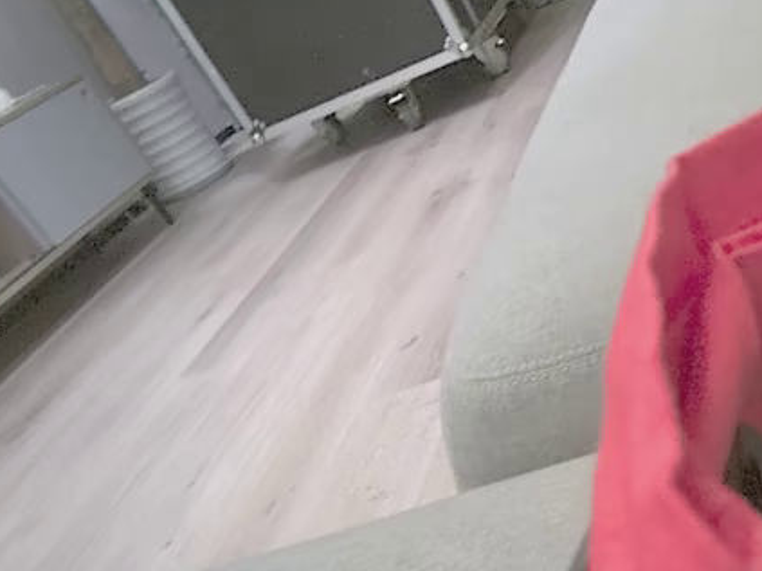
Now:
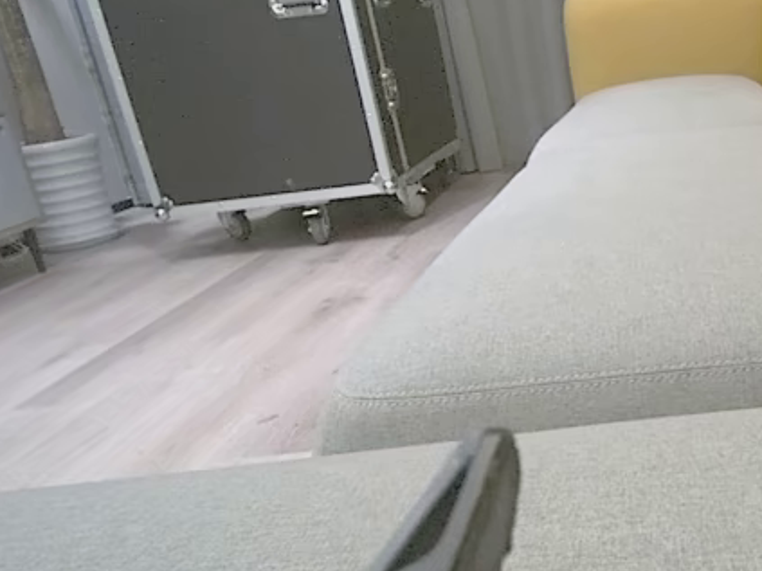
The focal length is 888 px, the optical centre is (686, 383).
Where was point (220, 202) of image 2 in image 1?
[308, 111]
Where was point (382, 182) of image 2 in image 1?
[457, 46]
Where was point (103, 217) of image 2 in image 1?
[209, 152]
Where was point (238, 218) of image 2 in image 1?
[331, 122]
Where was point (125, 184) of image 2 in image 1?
[220, 112]
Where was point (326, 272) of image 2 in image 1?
[428, 160]
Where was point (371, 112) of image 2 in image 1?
out of view
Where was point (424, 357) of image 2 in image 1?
[537, 312]
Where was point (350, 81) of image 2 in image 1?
out of view
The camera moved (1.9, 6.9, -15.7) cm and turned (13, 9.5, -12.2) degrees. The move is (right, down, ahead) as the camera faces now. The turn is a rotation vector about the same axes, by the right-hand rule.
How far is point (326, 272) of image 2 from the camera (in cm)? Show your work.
Same point in image 1: (428, 160)
Lens distortion: small
Corrected for the turn = (428, 160) rotated by (-13, -9.5, 12.2) degrees = (307, 292)
Disparity in y = 292 - 272 = 20 px
Pixels from centre = 292 - 383 = -91 px
Depth = (focal length × move down - pixels from centre × move ahead) / disparity = (888 × 6.9 - (-91) × (-15.7)) / 20 = (6127.2 - 1428.7) / 20 = 4698.5 / 20 = 234.9 cm
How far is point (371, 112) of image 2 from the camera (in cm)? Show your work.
Same point in image 1: out of view, so can't triangulate
Depth by eye ≈ 252.1 cm
